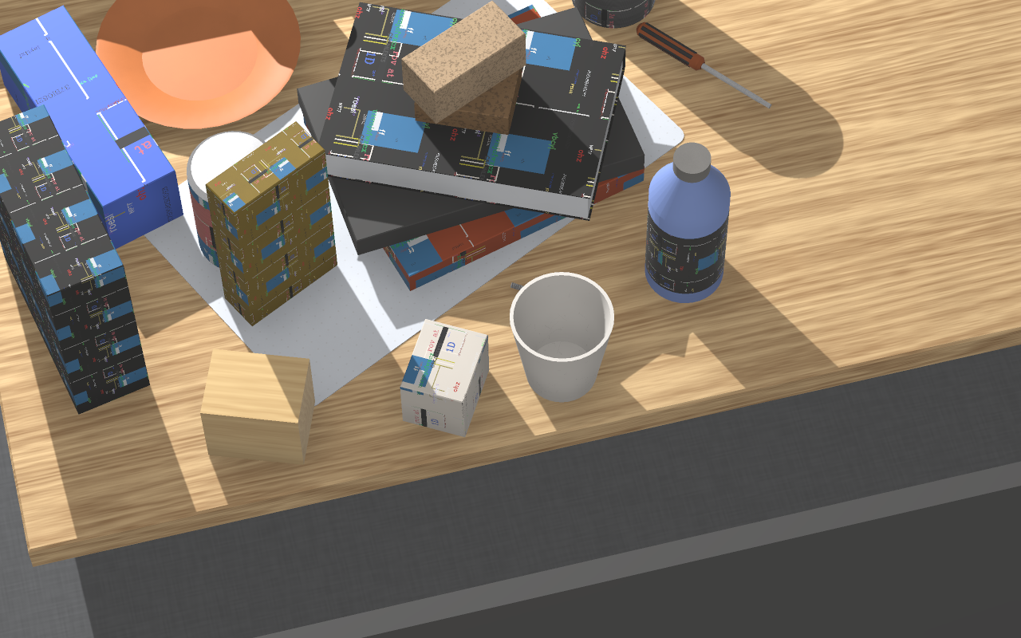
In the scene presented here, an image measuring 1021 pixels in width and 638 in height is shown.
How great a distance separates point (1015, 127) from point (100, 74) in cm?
78.4

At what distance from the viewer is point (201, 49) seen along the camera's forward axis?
270.0 centimetres

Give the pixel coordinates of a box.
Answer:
(66,265)

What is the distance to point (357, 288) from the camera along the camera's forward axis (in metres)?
2.58

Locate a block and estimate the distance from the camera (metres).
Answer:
(258,407), 2.439 metres

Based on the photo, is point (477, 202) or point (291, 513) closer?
point (477, 202)

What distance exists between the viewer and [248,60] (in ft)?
8.84

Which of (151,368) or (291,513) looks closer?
(151,368)

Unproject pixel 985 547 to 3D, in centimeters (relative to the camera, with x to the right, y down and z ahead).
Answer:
(37.6, 18.1, 244.0)

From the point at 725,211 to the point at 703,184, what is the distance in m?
0.04

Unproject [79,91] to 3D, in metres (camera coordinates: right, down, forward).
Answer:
(-0.363, -0.192, 2.599)

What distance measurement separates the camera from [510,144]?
2.55 meters

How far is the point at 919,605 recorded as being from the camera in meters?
2.50

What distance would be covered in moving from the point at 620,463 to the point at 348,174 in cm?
79.5

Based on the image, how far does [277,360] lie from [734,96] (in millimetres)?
491

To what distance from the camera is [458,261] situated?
257.5cm

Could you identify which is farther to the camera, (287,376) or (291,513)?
(291,513)

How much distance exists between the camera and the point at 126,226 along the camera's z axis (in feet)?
8.46

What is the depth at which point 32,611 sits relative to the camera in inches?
125.63
